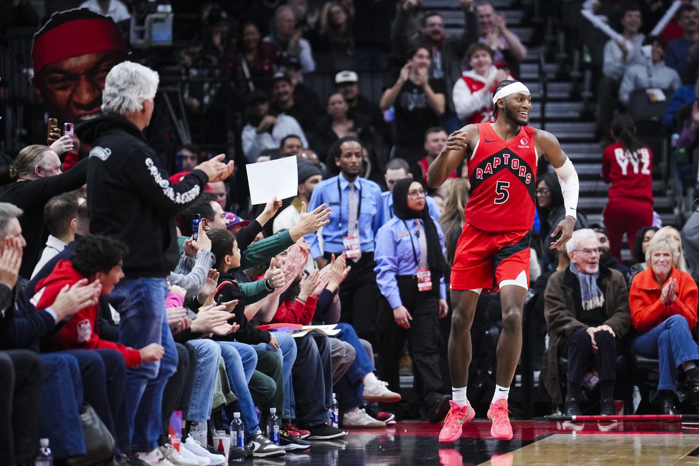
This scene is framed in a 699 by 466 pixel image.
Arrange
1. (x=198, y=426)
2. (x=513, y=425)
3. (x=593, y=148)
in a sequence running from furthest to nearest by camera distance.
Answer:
(x=593, y=148) > (x=513, y=425) > (x=198, y=426)

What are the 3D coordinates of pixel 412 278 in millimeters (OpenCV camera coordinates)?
(501, 367, 16922)

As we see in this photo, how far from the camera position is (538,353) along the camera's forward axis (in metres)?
18.5

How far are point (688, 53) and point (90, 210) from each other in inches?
693

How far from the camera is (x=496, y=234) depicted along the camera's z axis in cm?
1248

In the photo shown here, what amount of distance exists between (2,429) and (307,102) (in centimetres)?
1573

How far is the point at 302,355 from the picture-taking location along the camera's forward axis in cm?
1361

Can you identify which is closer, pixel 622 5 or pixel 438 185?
pixel 438 185

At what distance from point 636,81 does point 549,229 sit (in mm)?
6434

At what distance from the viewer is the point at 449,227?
696 inches

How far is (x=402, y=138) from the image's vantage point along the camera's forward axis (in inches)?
877

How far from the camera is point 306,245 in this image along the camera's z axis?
14.4 m

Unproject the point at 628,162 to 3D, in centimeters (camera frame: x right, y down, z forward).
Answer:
(279, -71, 2116)

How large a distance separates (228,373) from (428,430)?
3.15 meters

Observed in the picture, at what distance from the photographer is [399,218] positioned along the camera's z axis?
1702 centimetres

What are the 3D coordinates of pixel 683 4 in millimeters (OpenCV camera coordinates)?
(4317, -2954, 27375)

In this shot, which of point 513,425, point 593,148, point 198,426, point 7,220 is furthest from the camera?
point 593,148

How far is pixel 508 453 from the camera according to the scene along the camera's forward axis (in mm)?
11516

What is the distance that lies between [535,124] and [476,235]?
1355cm

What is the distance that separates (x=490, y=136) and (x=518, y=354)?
131 cm

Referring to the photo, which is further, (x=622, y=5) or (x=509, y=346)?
(x=622, y=5)

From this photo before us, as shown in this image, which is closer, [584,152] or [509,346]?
[509,346]

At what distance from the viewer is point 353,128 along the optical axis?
2245 cm
